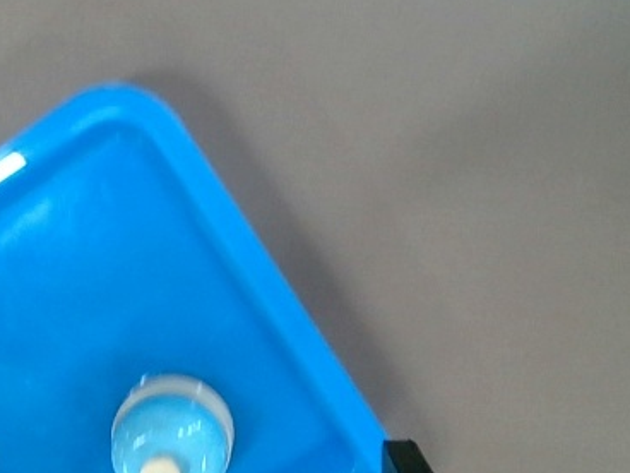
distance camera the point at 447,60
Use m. Its depth is about 0.315 m.
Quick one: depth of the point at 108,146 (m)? That's 0.315 m.
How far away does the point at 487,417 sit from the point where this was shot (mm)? Estimated at 357 mm.
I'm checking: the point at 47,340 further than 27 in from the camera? no
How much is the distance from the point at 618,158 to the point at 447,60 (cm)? That's roughly 9.3 cm.
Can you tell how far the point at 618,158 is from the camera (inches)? Looks like 12.9 in.
